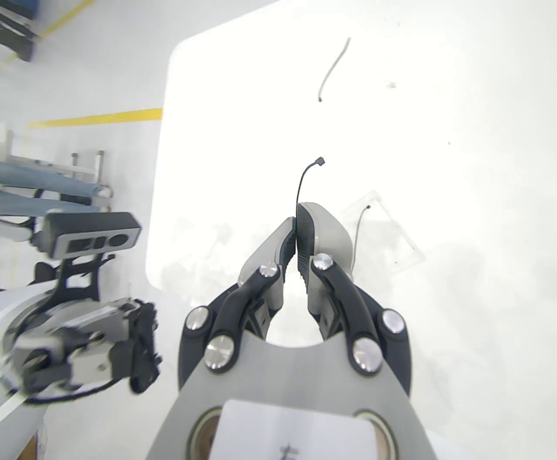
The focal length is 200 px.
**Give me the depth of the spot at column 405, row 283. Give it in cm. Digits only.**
24.3

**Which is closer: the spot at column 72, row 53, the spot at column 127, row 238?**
spot at column 127, row 238

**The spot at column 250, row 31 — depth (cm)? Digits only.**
37.6

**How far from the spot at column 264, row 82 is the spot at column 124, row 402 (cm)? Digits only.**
267.9

